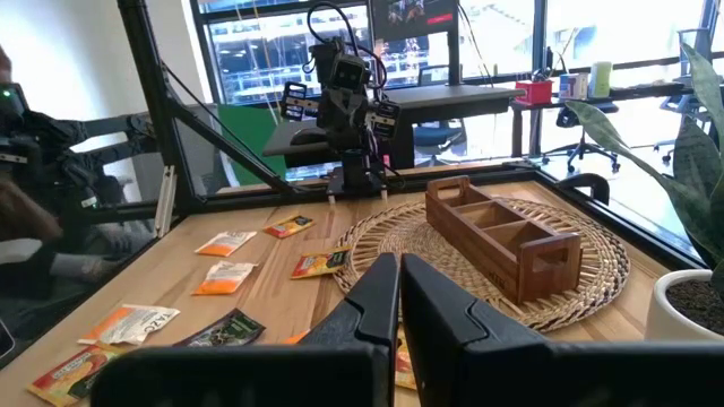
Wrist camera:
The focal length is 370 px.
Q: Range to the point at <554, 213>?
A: 57.3 cm
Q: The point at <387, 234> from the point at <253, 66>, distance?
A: 336.9 cm
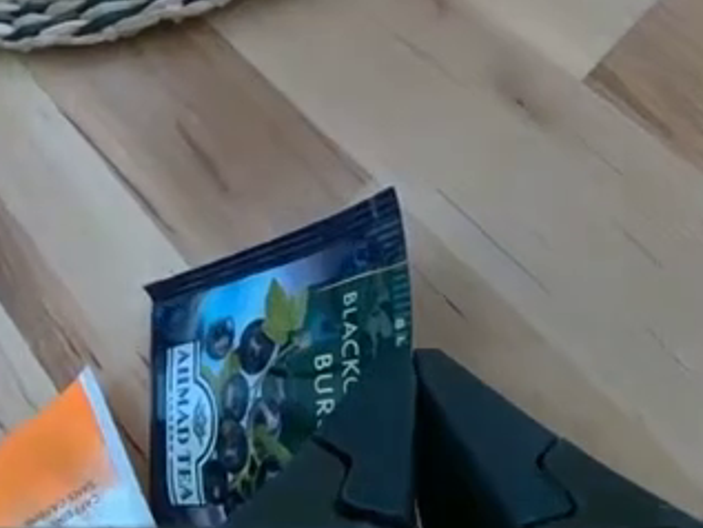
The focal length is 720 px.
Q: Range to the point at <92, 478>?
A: 15.4 cm
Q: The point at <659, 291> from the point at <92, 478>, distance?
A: 12.1 cm
